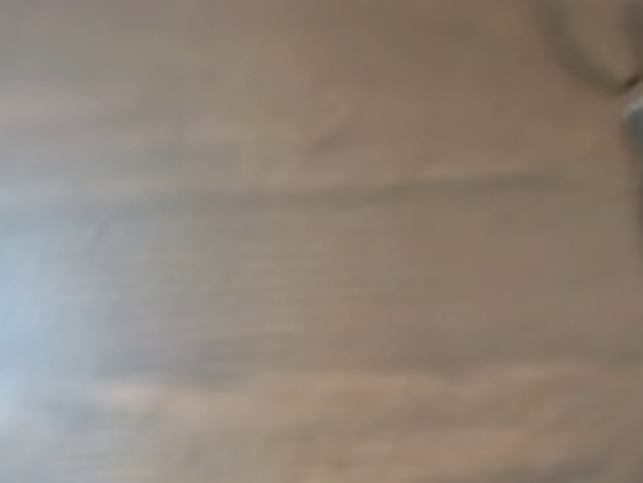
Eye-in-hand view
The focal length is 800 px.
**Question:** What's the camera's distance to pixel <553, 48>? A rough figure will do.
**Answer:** Depth: 0.55 meters.

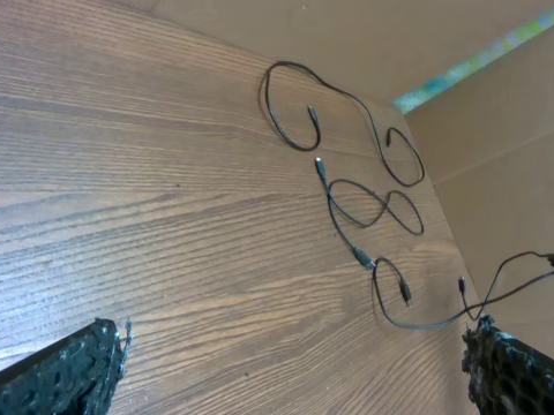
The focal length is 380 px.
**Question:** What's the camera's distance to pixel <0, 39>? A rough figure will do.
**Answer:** Depth: 0.36 meters.

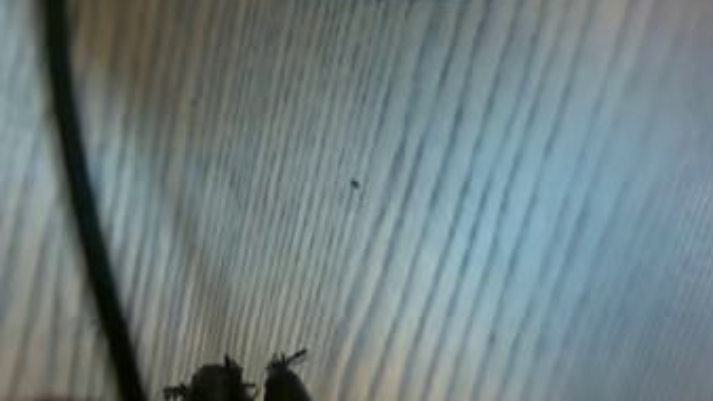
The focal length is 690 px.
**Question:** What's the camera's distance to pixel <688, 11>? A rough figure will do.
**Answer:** Depth: 0.23 meters.

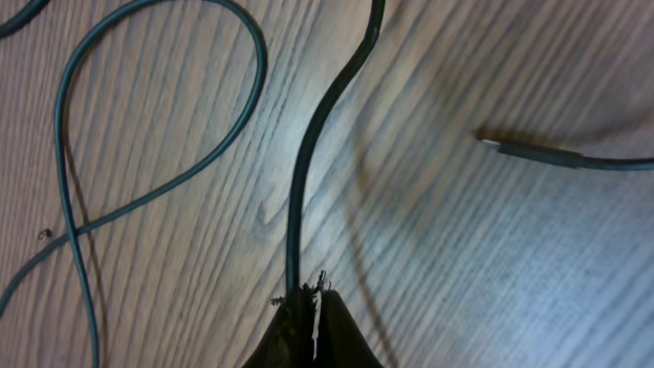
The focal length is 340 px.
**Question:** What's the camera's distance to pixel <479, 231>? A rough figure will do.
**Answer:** Depth: 0.16 meters.

